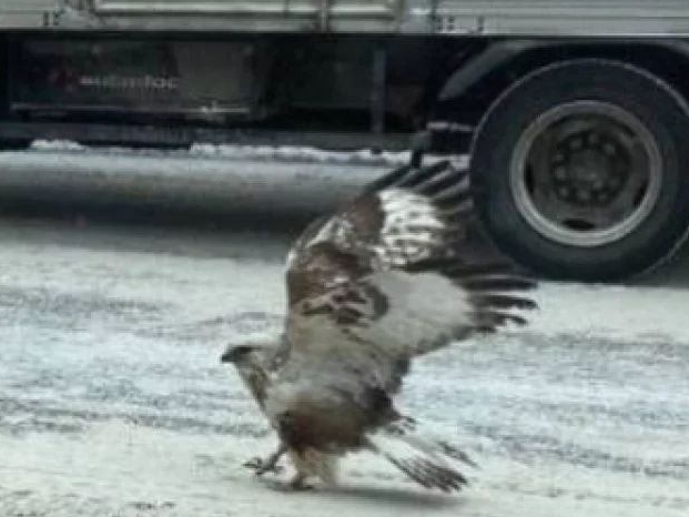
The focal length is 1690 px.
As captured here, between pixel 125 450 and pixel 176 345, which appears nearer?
pixel 125 450

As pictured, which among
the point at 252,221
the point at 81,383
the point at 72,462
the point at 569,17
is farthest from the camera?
the point at 252,221

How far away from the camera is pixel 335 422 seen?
4480 mm

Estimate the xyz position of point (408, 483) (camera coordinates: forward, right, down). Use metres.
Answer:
(4.68, 0.18, 0.62)

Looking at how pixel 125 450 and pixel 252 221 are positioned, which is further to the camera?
pixel 252 221

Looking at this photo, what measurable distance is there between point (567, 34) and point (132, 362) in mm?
2847

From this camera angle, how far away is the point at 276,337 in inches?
180

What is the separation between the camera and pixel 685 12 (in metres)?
7.61

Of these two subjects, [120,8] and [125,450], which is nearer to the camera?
[125,450]

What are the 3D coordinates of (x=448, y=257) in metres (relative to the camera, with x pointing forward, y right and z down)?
(4.37, 0.27, 0.00)

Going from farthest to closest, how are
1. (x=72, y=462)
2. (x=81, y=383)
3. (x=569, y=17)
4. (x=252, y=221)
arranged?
(x=252, y=221), (x=569, y=17), (x=81, y=383), (x=72, y=462)

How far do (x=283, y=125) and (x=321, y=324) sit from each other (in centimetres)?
453

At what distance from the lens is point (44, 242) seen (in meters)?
8.85

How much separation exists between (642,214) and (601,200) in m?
0.23

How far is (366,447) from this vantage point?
455 cm

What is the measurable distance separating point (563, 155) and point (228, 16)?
1.77 metres

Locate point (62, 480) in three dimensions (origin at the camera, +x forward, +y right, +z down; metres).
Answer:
(4.61, -0.77, 0.61)

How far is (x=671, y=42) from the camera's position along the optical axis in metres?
7.72

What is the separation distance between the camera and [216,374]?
592 cm

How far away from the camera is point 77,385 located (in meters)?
5.73

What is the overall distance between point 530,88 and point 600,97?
1.11ft

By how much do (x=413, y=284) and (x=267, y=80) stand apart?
4.51 meters

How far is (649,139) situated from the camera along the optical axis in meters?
7.86
